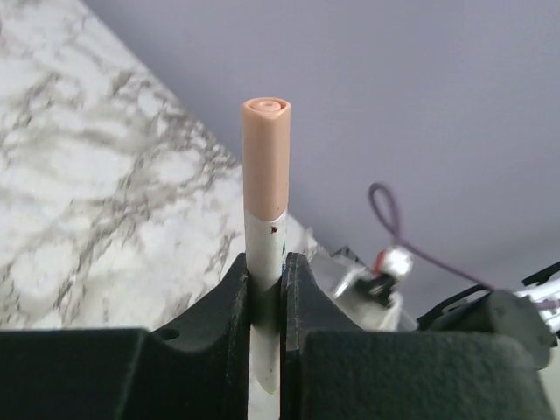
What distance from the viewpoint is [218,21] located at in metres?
0.62

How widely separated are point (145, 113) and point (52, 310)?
33.8 cm

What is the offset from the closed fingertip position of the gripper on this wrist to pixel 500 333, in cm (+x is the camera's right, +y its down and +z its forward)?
(14.7, 6.0, 9.2)

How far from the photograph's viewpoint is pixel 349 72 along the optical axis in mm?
608

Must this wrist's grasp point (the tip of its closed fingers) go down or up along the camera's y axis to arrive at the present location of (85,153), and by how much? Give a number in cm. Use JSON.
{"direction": "up", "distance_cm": 8.7}

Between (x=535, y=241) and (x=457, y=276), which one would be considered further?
(x=457, y=276)

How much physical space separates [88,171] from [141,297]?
0.16 m

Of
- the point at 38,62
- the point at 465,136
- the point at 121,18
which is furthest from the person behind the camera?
the point at 121,18

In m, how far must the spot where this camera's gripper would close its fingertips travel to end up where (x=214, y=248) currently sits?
0.38

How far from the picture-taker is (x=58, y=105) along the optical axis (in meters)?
0.47

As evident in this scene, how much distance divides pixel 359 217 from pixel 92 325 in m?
0.51

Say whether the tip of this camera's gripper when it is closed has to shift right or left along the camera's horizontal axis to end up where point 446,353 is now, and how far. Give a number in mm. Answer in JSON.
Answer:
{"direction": "right", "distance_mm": 18}

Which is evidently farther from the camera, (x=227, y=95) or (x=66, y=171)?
(x=227, y=95)

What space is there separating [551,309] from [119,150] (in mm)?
539

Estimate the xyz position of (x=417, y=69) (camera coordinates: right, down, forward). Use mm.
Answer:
(213, -217, 581)

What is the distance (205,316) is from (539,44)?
639 millimetres

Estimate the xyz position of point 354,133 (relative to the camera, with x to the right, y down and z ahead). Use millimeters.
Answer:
(129, -132, 652)

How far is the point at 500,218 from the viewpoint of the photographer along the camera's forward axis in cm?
65.9

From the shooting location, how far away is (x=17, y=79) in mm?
448

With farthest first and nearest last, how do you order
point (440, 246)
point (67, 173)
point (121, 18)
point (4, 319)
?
point (440, 246), point (121, 18), point (67, 173), point (4, 319)

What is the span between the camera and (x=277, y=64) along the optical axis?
63.0 cm

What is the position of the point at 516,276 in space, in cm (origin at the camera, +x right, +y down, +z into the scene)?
(45.0, 12.7, 70.3)

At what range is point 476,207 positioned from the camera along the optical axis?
0.66 meters

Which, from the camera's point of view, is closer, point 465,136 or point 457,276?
point 465,136

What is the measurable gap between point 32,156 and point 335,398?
1.529 feet

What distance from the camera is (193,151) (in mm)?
610

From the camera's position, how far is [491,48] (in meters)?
0.54
